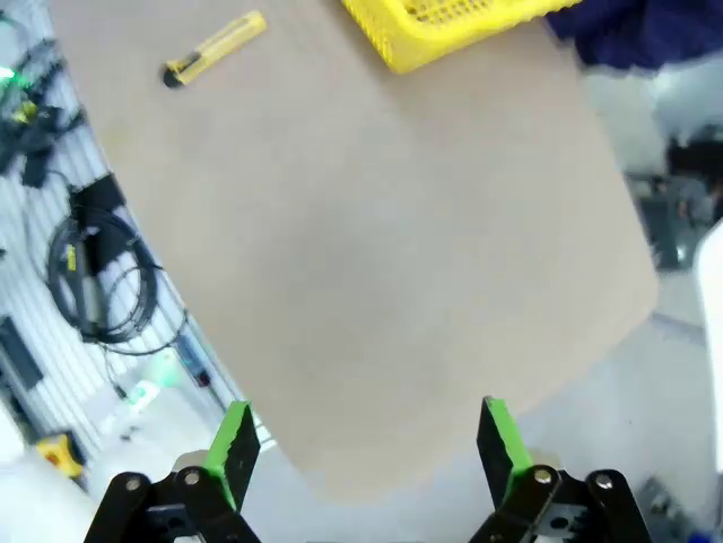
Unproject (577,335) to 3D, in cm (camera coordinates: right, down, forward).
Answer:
(30.4, 7.6, 51.8)

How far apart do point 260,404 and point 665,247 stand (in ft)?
4.393

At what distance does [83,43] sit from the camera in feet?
1.329

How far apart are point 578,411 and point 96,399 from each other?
1794 mm

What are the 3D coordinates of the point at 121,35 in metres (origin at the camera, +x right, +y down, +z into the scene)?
(-0.321, -0.329, 0.410)

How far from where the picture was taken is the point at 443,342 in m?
0.502

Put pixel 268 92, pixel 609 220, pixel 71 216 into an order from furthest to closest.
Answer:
1. pixel 71 216
2. pixel 609 220
3. pixel 268 92

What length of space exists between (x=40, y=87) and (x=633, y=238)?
1.025m

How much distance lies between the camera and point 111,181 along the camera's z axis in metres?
0.562

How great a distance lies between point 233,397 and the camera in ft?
2.087

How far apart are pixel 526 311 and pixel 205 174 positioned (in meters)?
0.438

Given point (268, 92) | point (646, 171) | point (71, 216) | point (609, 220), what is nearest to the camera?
point (268, 92)

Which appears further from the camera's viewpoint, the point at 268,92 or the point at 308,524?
the point at 308,524

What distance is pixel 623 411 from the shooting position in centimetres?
162.7

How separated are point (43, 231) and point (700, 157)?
7.150 ft

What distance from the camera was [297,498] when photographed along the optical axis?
152.1 cm

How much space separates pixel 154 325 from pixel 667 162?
204.9cm

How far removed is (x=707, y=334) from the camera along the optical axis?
571 mm

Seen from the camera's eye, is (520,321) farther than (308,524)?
No

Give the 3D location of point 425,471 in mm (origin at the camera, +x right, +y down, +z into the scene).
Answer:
(89, 264, 526)

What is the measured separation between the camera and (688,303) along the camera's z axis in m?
1.588

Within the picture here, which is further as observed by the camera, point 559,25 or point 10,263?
point 10,263

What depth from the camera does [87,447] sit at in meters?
0.625
